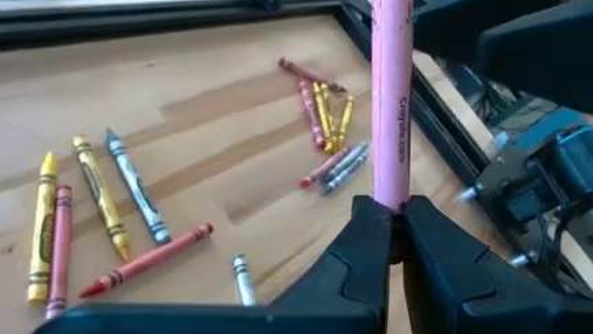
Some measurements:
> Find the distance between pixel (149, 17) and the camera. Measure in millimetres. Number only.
395
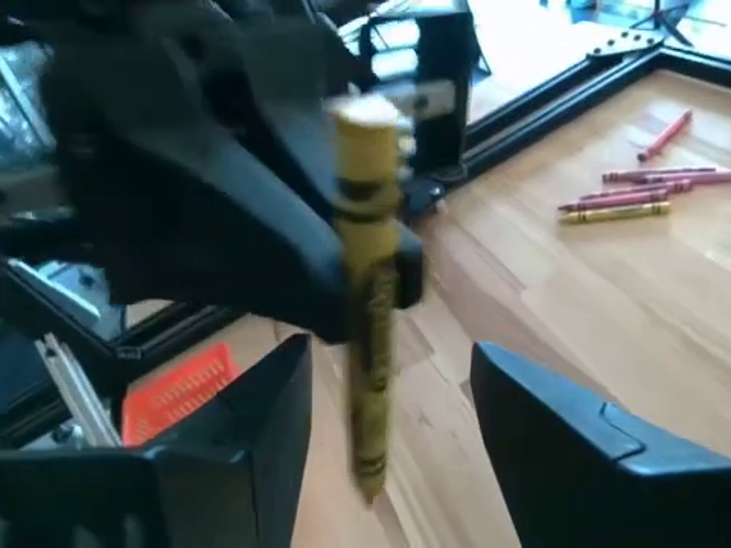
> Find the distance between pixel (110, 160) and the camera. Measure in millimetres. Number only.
104
